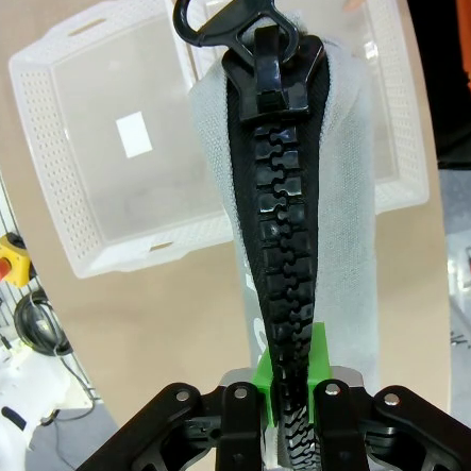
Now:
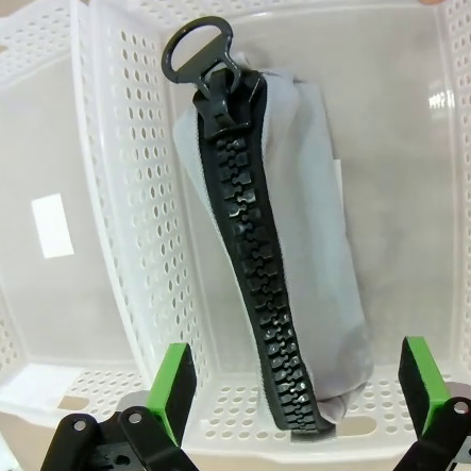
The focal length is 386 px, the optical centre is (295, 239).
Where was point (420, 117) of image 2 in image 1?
[356, 43]
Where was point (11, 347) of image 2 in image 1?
[93, 235]
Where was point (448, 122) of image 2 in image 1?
[372, 44]
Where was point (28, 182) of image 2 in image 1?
[112, 109]
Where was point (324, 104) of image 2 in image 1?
hidden
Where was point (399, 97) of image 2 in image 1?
[343, 33]
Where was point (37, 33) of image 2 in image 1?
[129, 10]
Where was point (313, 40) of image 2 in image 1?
[293, 8]
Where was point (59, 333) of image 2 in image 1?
[137, 212]
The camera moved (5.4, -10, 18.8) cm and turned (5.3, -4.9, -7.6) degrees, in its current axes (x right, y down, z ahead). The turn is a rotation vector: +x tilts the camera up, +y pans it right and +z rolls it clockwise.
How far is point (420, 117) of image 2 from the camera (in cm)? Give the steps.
In image 1: (356, 43)
Lens distortion: too large to triangulate
Depth ≈ 22.9 cm
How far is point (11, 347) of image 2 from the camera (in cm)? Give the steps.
In image 1: (93, 235)
Lens distortion: too large to triangulate
Depth ≈ 29.6 cm
